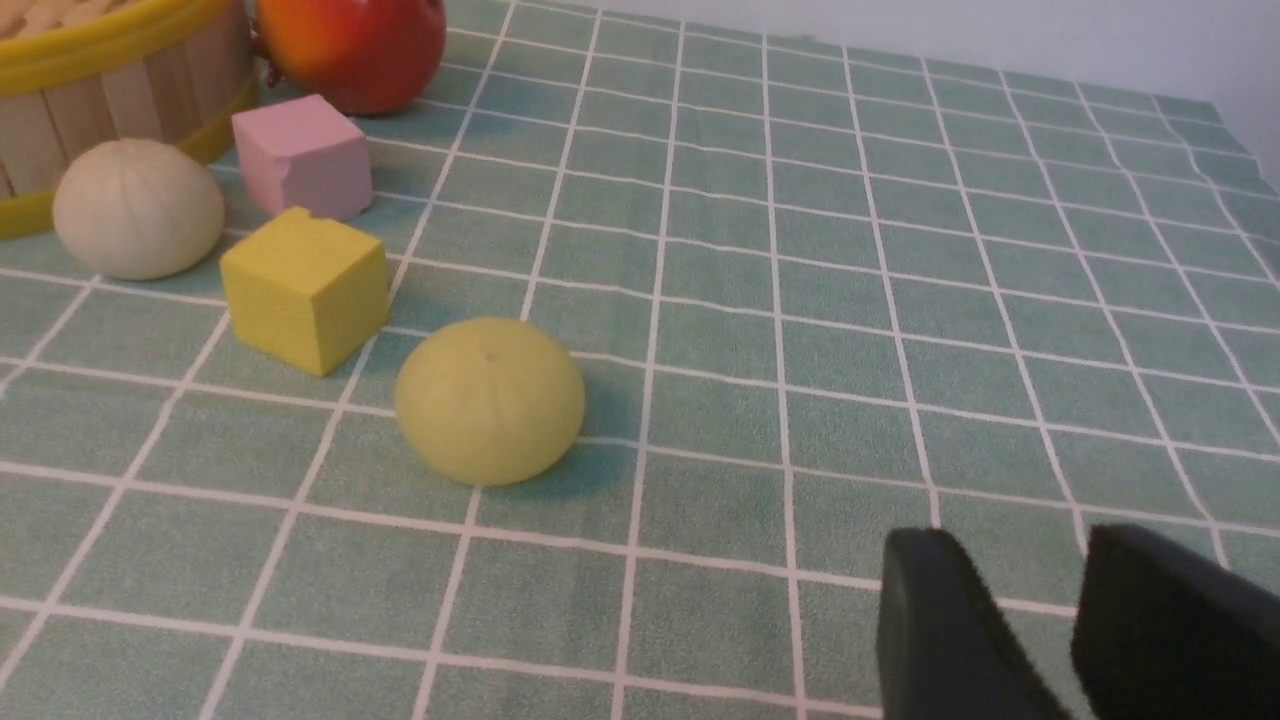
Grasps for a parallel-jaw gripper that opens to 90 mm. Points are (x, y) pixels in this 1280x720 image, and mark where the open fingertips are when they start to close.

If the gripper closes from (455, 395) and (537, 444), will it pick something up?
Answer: No

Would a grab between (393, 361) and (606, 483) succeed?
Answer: Yes

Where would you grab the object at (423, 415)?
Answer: [[361, 422], [616, 424]]

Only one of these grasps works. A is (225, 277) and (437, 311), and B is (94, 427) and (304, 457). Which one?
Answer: A

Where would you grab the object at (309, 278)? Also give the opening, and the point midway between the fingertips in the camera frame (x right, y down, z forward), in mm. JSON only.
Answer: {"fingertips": [[200, 317], [422, 312]], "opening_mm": 69, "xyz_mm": [-115, -21, 305]}

